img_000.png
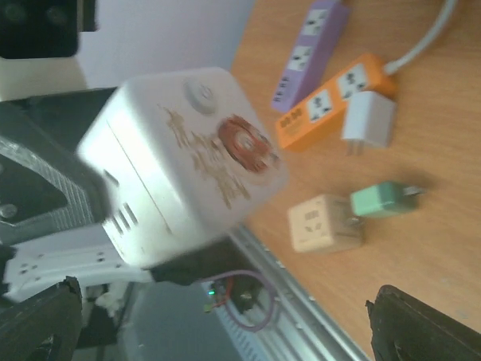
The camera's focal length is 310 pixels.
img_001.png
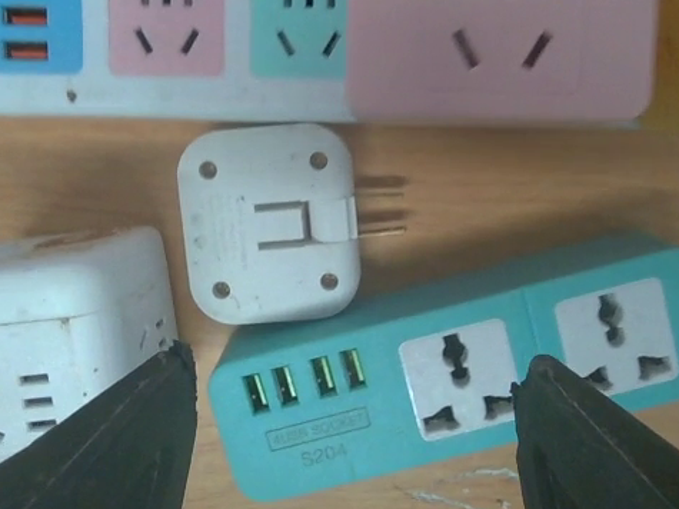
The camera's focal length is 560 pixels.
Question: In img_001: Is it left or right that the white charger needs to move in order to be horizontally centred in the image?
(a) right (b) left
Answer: a

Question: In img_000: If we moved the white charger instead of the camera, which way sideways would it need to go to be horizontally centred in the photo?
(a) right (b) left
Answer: b

